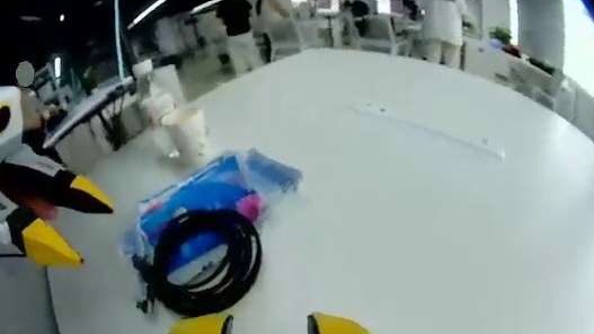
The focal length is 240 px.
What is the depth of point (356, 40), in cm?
200.7
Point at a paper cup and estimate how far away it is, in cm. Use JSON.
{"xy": [186, 125], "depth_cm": 30.3}
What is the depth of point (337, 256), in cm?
19.9
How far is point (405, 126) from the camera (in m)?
0.323
